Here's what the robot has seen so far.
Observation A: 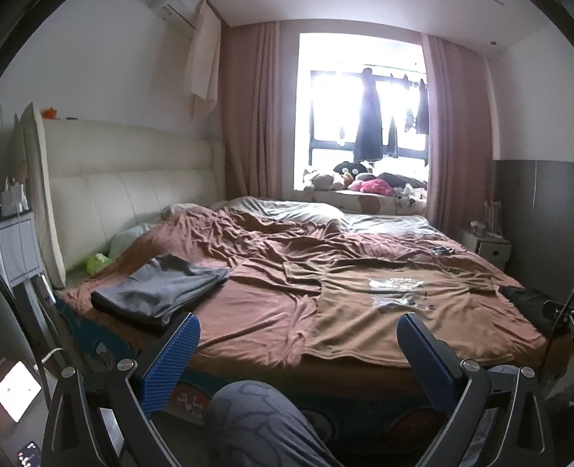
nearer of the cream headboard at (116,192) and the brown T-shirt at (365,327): brown T-shirt
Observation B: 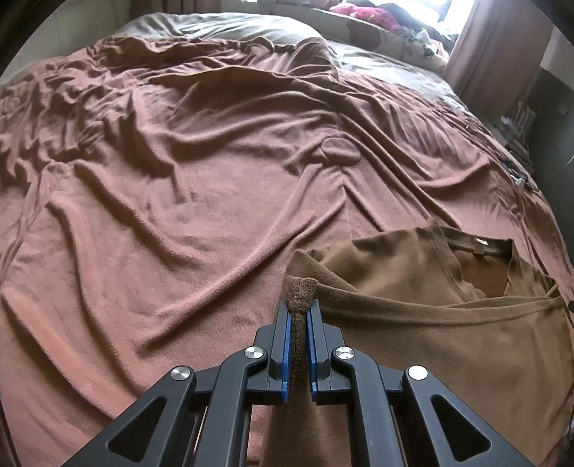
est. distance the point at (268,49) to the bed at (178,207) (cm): 50
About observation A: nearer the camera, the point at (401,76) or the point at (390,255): point at (390,255)
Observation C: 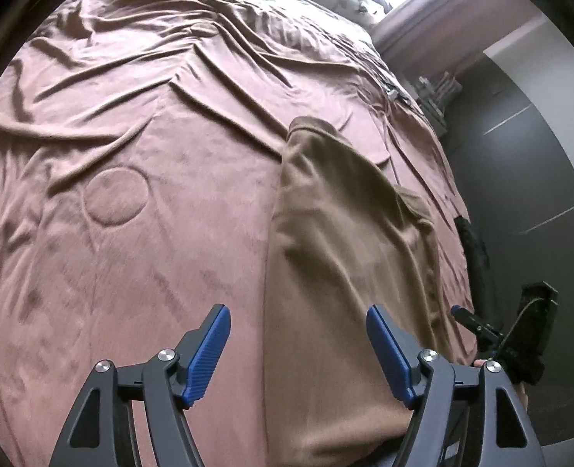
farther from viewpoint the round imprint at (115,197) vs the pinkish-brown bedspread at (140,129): pinkish-brown bedspread
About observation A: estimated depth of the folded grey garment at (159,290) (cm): 50
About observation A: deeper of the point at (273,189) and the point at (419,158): point at (419,158)
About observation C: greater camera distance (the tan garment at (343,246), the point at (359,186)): point at (359,186)
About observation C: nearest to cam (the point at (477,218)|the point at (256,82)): point at (256,82)
